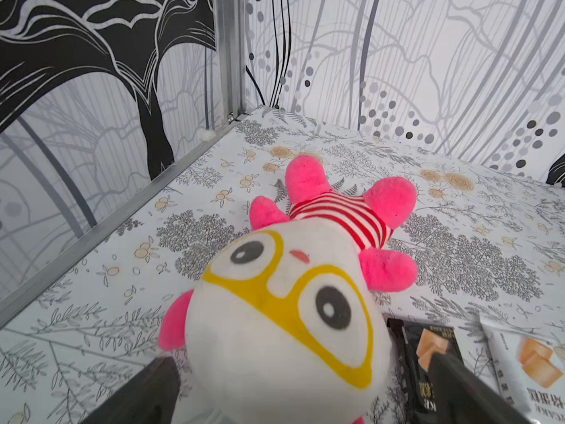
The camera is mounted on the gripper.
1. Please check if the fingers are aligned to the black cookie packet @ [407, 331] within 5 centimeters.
No.
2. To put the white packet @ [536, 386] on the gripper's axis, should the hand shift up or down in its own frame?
Down.
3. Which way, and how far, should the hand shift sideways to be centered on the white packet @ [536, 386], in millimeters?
Right by 172 millimeters.
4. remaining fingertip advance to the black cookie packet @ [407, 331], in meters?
0.084 meters.
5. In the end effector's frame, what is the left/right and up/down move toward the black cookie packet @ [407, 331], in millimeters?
Right by 85 millimeters and down by 82 millimeters.
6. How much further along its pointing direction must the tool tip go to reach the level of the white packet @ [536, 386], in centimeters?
5.7 centimeters.
